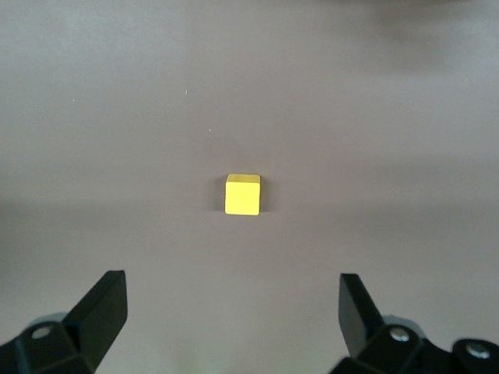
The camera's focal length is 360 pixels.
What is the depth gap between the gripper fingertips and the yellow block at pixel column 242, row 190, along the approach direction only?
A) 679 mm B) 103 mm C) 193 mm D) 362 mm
D
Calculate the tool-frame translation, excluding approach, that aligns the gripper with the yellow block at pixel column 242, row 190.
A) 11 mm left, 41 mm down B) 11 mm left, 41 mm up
A
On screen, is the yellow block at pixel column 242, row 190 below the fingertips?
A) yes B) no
B
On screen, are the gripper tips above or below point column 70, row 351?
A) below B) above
B
